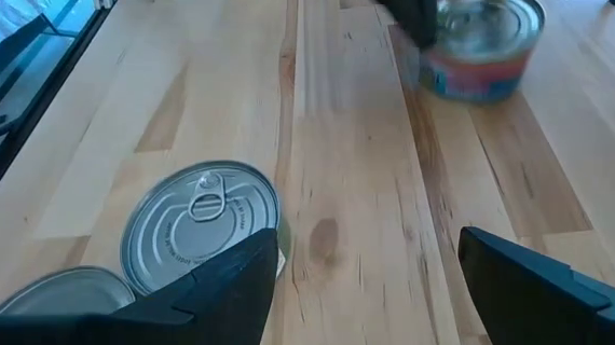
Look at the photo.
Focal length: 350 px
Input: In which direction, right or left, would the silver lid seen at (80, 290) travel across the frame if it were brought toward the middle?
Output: right
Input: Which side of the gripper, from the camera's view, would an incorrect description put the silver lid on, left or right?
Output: right
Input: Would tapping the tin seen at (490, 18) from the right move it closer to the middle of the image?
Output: yes
